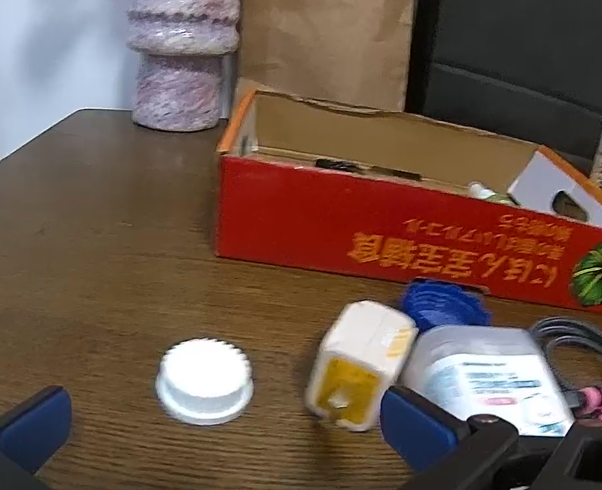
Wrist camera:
- the spot at pixel (532, 360) depth beyond the spot at pixel (9, 474): 0.135 m.
- the spot at pixel (441, 26) depth beyond the spot at pixel (185, 232): 0.151 m.
- the spot at pixel (416, 75) depth beyond the spot at pixel (514, 15): 0.076 m.
- lens-to-spot at pixel (489, 181) distance: 0.522 m.
- direct distance the spot at pixel (514, 15)–the spot at pixel (416, 75): 0.148 m.
- dist the spot at pixel (185, 232) to the spot at pixel (489, 181): 0.355 m.
